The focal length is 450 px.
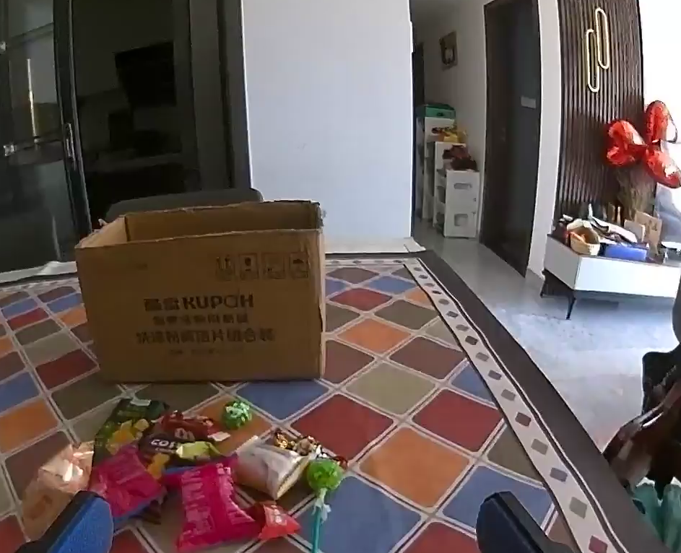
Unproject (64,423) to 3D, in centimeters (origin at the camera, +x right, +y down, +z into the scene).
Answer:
(-26.1, 13.0, 34.6)

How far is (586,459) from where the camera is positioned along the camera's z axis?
1.018 ft

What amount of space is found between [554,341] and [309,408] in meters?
2.049

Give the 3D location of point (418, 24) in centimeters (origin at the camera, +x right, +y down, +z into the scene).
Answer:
(92.6, -287.7, 441.8)

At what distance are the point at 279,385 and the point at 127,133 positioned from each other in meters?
3.019

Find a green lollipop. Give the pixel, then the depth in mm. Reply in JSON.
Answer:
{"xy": [324, 477], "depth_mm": 278}

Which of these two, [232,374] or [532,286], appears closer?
[232,374]

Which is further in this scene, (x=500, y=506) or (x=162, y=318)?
(x=162, y=318)

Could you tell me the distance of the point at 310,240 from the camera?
0.372 meters

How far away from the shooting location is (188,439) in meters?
0.326

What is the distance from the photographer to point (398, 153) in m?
1.626

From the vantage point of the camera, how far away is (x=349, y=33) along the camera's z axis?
4.782 ft

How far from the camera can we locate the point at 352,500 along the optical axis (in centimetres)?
28.1

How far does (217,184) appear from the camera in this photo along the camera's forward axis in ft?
5.771

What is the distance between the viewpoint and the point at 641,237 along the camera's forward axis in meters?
2.272

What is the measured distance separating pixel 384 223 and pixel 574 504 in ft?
4.903

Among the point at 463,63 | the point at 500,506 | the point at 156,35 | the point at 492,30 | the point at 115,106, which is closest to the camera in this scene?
the point at 500,506

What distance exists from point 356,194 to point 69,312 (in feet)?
4.006

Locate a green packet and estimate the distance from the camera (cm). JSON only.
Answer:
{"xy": [123, 424], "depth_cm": 33.4}

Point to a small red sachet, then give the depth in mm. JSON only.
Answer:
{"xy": [278, 519], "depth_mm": 248}
